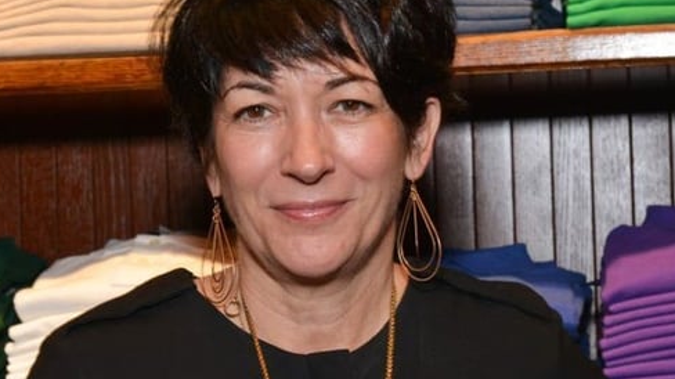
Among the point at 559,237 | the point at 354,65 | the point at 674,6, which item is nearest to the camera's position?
the point at 354,65

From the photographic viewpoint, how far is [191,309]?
1.41m

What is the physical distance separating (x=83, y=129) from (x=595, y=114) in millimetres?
735

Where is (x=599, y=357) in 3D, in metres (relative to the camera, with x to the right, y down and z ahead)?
(0.32, 0.21, 1.79)

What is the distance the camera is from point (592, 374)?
1483mm

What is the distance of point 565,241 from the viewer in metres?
2.03

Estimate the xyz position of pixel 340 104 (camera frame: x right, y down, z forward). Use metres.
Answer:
(0.00, -0.08, 1.31)

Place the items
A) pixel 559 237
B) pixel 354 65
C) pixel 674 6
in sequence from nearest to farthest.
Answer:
pixel 354 65
pixel 674 6
pixel 559 237

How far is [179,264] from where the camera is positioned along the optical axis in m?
1.77

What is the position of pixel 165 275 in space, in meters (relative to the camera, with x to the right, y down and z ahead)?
(-0.17, 0.09, 1.44)

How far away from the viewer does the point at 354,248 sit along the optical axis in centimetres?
133

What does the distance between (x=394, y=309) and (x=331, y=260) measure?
148mm

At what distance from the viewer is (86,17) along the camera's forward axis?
5.60ft

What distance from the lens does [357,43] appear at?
4.29ft

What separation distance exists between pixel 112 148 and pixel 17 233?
19 cm

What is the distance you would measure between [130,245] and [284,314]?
49 centimetres

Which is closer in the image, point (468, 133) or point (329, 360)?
point (329, 360)

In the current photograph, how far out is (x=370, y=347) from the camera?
1.42m

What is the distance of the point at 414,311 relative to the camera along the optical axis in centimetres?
146

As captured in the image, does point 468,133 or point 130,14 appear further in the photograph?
point 468,133

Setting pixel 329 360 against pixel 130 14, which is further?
pixel 130 14

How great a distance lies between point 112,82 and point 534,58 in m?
0.47

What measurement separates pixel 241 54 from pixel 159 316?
277 mm
